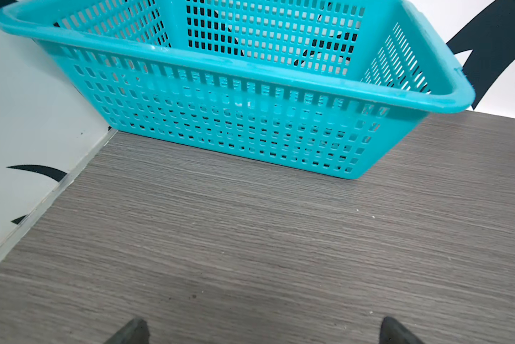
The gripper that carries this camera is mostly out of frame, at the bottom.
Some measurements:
left or right from the gripper to the teal basket at (300, 81) - right
fingertip plane to the teal basket at (300, 81) - 0.11 meters
